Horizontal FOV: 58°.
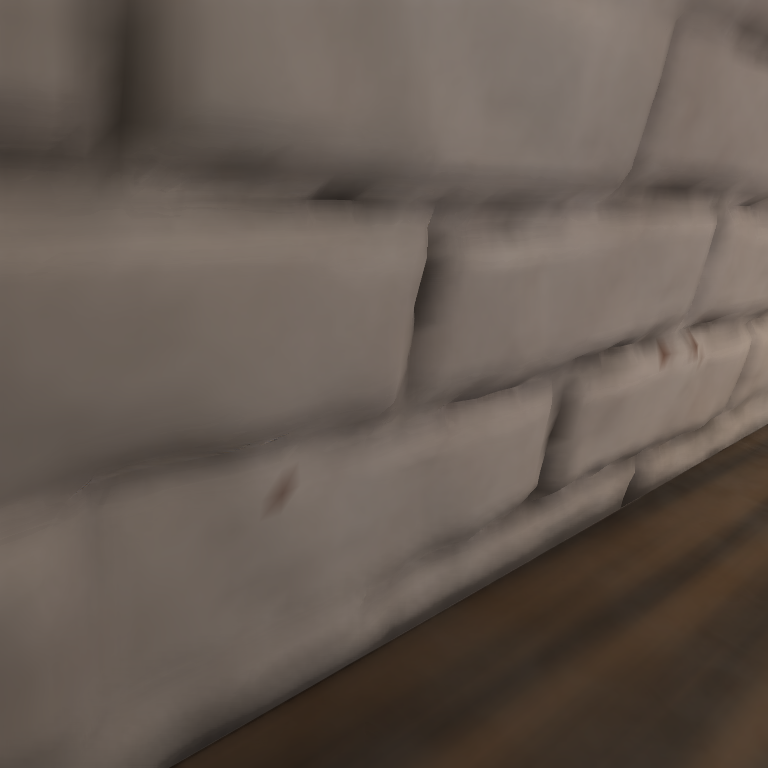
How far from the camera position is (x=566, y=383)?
33.0 cm

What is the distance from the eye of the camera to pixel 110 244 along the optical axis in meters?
0.147

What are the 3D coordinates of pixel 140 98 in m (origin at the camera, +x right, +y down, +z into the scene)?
(-0.051, -0.060, 0.145)

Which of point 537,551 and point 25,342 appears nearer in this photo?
point 25,342

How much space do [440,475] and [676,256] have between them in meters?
0.170

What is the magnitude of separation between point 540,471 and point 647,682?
0.107 metres

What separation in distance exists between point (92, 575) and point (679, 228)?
294 millimetres

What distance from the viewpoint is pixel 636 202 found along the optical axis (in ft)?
1.020

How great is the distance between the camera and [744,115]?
0.339 meters

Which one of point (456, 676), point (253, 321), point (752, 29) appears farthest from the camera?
point (752, 29)

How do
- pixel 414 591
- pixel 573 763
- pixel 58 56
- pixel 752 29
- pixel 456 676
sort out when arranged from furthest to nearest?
pixel 752 29
pixel 414 591
pixel 456 676
pixel 573 763
pixel 58 56

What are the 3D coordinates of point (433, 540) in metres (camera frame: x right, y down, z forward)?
(0.021, 0.066, 0.294)

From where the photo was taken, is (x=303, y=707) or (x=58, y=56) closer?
(x=58, y=56)

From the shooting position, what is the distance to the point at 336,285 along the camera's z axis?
0.634 feet

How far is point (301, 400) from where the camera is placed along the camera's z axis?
20.0 cm

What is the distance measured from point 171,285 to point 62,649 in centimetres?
9.7

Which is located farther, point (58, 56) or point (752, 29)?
point (752, 29)

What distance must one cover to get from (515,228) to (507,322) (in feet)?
0.114

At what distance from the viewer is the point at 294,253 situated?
0.593ft

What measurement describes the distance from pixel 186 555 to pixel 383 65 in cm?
14.4

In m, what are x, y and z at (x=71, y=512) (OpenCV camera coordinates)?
(-0.076, 0.031, 0.170)

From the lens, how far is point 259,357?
18.3cm

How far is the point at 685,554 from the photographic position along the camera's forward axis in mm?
371
